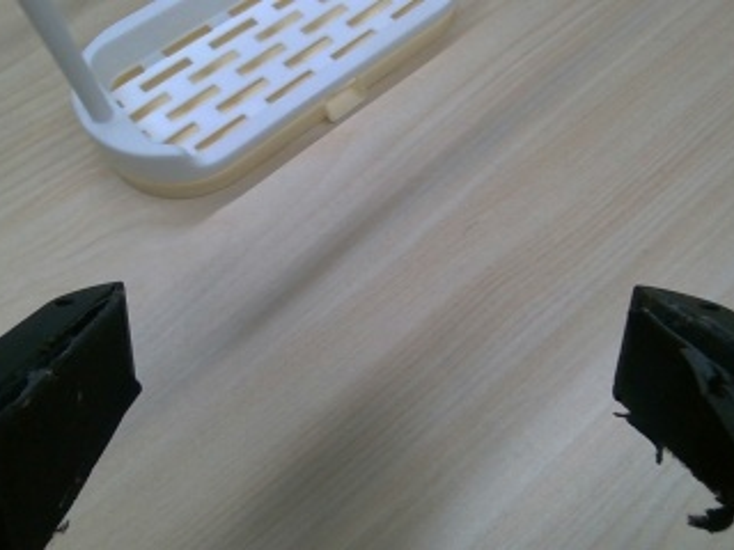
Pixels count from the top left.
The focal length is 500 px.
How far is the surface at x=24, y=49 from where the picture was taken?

Estimated at 7.8 inches.

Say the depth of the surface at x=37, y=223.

It's about 6.7 inches away.

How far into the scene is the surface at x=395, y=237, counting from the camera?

7.0 inches or so.

